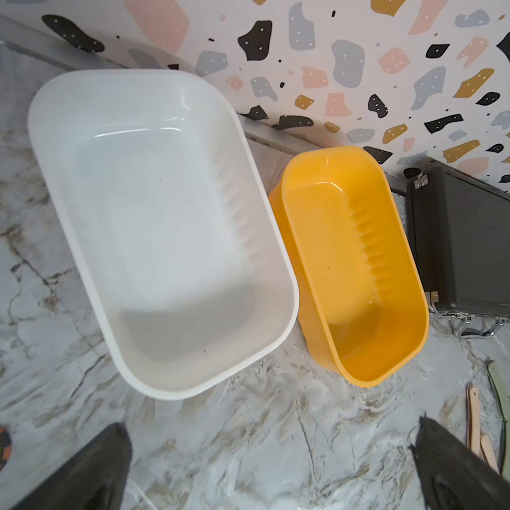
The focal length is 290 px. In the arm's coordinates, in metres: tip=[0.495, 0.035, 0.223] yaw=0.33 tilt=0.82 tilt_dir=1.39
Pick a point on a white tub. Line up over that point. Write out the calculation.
White tub: pixel (143, 154)
Spot straight below the gripper: (179, 380)
Gap right in the picture ≈ -0.041 m
Gap up in the picture ≈ 0.198 m
Picture right, in the arm's axes = (cos(yaw), sin(yaw)) = (cos(0.33), sin(0.33)) = (0.946, 0.324)
Picture up, in the arm's axes = (-sin(yaw), cos(yaw)) = (-0.324, 0.946)
Move = gap right * picture right + gap up * picture up = -0.041 * (0.946, 0.324) + 0.198 * (-0.324, 0.946) = (-0.103, 0.174) m
Target = tip + move = (0.495, 0.035) + (-0.103, 0.174) = (0.392, 0.209) m
Distance to move = sqrt((-0.103)^2 + 0.174^2) = 0.202 m
Lined up before moving (within 0.02 m)? 0.202 >= 0.02, so no
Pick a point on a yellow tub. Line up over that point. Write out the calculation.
Yellow tub: pixel (365, 321)
Spot straight below the gripper: (179, 380)
Gap right in the picture ≈ 0.249 m
Gap up in the picture ≈ 0.052 m
Picture right, in the arm's axes = (cos(yaw), sin(yaw)) = (cos(0.33), sin(0.33)) = (0.946, 0.324)
Picture up, in the arm's axes = (-sin(yaw), cos(yaw)) = (-0.324, 0.946)
Move = gap right * picture right + gap up * picture up = 0.249 * (0.946, 0.324) + 0.052 * (-0.324, 0.946) = (0.219, 0.130) m
Target = tip + move = (0.495, 0.035) + (0.219, 0.130) = (0.714, 0.165) m
Distance to move = sqrt(0.219^2 + 0.130^2) = 0.255 m
Lined up before moving (within 0.02 m)? 0.255 >= 0.02, so no
